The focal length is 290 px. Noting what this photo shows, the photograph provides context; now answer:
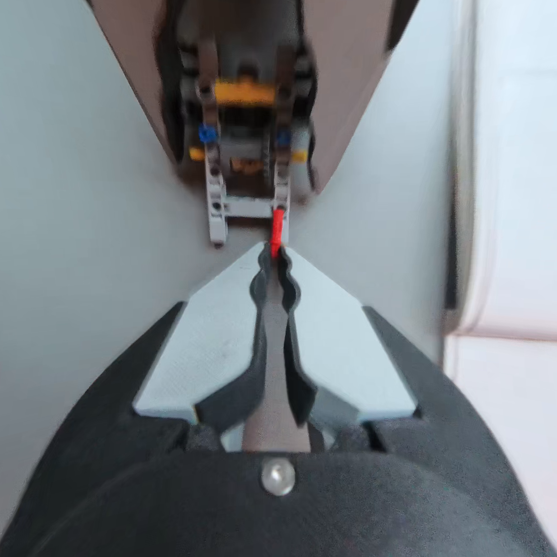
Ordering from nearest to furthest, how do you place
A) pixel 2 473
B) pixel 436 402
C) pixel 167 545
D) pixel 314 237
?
pixel 167 545, pixel 436 402, pixel 314 237, pixel 2 473

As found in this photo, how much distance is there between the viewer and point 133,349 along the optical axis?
79mm

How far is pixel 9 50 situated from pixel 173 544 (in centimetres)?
22.9

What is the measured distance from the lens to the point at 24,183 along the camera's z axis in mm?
161

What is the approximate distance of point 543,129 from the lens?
128 mm

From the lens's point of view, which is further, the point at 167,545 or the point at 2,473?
the point at 2,473

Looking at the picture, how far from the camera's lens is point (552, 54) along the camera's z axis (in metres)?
0.125

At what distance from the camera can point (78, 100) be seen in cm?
15.1

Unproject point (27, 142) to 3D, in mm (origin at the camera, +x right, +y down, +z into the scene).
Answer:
(-137, -75, 157)

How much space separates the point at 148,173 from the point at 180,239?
1.51 inches

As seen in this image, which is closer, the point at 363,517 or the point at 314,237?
the point at 363,517

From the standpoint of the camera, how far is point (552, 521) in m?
0.165

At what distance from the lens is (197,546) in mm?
42

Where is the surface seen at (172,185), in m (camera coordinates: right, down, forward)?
(-0.057, -0.050, 0.154)

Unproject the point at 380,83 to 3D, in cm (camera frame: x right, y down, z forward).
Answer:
(4.9, -9.3, 13.8)

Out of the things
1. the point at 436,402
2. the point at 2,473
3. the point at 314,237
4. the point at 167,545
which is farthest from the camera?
the point at 2,473

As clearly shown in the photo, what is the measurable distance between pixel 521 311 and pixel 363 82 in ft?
0.404

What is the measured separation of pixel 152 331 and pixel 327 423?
0.054 metres

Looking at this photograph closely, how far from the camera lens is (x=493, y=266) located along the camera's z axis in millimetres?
130

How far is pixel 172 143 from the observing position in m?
0.125

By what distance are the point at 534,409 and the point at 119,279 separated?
237 mm

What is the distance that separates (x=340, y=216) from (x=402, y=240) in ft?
0.112
